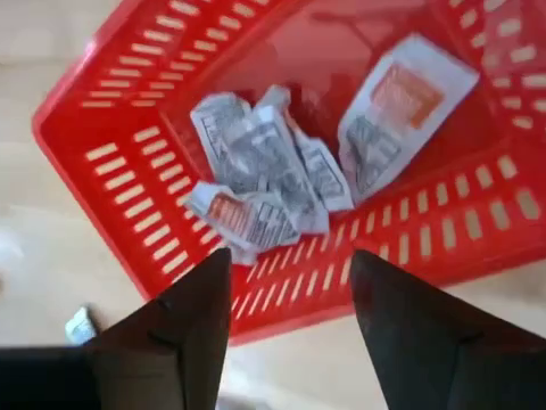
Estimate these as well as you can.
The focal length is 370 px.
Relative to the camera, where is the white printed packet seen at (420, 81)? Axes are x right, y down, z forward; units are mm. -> [55, -45, 132]
